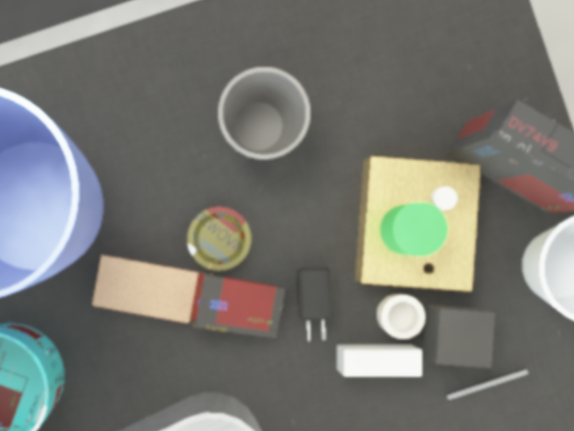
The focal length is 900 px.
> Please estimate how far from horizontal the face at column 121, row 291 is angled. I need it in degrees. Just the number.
0
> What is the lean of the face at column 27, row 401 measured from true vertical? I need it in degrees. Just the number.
90
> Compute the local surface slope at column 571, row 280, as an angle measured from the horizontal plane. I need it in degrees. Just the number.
0
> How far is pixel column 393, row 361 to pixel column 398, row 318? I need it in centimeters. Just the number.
4.7
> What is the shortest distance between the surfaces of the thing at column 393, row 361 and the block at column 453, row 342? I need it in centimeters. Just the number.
1.0
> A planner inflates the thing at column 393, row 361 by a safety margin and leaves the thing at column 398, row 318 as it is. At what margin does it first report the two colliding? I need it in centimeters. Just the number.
0.9
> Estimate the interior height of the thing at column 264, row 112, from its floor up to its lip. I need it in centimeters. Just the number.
8.1
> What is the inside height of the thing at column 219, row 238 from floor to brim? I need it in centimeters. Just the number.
0.8
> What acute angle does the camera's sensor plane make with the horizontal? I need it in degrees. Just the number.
6
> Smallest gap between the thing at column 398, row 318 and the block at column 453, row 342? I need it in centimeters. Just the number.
0.7
